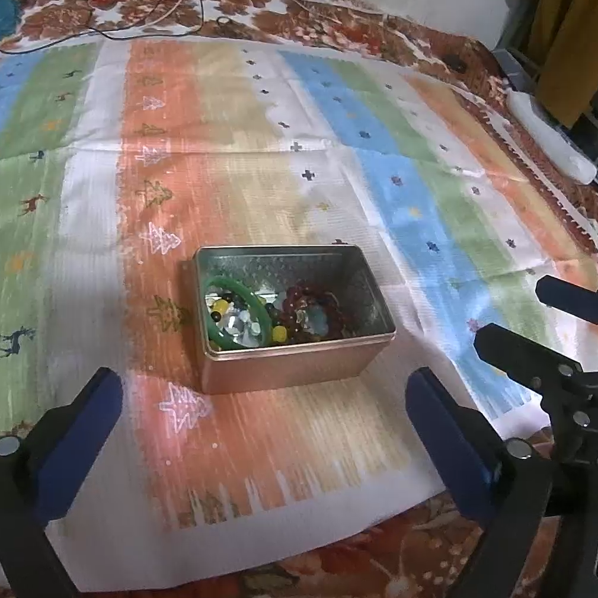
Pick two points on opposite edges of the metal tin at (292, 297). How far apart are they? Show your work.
True span ≈ 11.0 cm
Opposite edges: (288, 246), (299, 384)
Span in pixels = sqrt((299 - 288)^2 + (384 - 246)^2) = 138 px
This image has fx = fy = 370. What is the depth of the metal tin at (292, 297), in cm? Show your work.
Depth = focal length * true span / span in pixels = 370 * 11.0 / 138 = 29.5 cm
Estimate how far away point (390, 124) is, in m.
0.602
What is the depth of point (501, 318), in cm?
38.4
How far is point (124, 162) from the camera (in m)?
0.395
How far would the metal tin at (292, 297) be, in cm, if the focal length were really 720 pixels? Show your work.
Depth = focal length * true span / span in pixels = 720 * 11.0 / 138 = 57.4 cm
